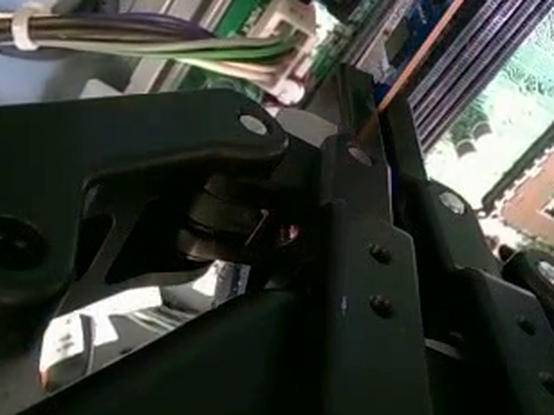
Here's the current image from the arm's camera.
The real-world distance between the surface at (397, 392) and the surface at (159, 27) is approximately 9 cm.
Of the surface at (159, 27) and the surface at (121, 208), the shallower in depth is the surface at (121, 208).
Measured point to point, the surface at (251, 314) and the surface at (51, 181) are 3 cm apart.
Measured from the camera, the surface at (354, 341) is 8 cm away.
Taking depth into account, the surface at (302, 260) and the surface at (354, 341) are 3 cm apart.
